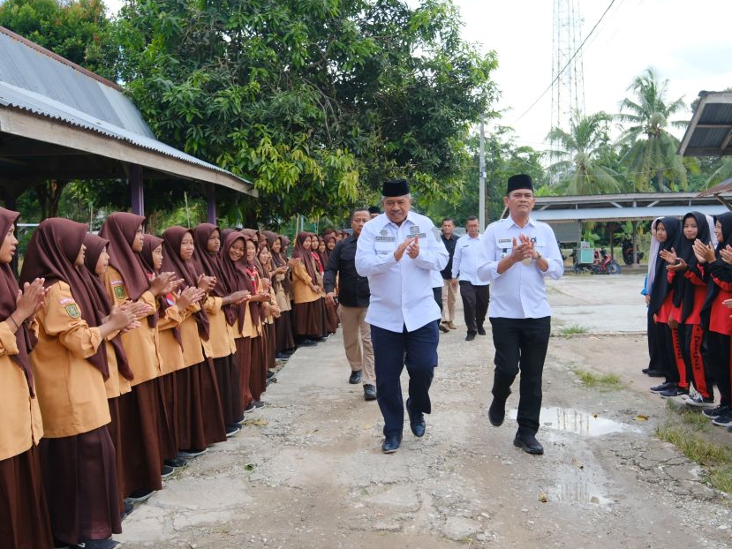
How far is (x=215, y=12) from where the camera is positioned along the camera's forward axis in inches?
454

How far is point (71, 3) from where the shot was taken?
19.3 metres

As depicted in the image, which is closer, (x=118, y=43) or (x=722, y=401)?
(x=722, y=401)

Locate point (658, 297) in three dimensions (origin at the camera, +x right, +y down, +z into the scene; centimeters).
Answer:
(288, 23, 648)

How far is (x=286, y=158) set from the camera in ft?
36.2

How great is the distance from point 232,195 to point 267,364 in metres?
5.58

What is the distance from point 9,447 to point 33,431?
158 millimetres

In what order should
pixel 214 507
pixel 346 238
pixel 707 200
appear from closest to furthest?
pixel 214 507, pixel 346 238, pixel 707 200

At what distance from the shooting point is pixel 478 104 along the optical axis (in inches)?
522

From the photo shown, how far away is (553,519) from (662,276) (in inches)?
136

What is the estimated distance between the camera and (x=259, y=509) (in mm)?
4025

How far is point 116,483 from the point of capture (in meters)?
3.57

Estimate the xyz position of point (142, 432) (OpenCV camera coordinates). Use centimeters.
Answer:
(-134, 95, 418)

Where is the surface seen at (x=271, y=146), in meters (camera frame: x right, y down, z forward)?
(-1.51, -2.06, 10.93)

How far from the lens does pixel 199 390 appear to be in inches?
197

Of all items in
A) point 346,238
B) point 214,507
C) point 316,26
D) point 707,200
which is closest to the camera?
point 214,507

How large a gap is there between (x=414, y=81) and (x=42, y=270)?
10.7 metres

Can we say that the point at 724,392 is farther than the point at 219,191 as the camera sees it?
No

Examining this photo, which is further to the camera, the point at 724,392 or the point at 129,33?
the point at 129,33

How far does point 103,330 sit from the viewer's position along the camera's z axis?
137 inches

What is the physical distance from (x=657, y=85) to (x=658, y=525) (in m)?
29.6

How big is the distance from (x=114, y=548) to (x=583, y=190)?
30203mm

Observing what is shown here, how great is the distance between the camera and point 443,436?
537cm
